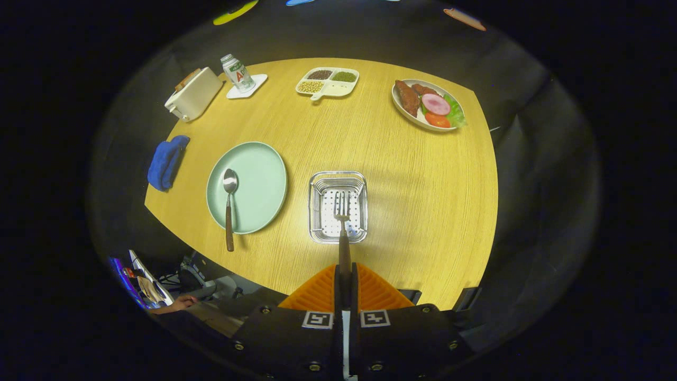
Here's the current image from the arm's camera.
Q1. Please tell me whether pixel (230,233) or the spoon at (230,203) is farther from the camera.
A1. the spoon at (230,203)

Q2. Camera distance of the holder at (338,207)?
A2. 28.6 centimeters

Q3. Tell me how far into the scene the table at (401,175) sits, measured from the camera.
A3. 32.2 centimeters

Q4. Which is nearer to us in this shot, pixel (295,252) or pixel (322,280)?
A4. pixel (322,280)

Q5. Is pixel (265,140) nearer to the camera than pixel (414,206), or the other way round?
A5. pixel (414,206)

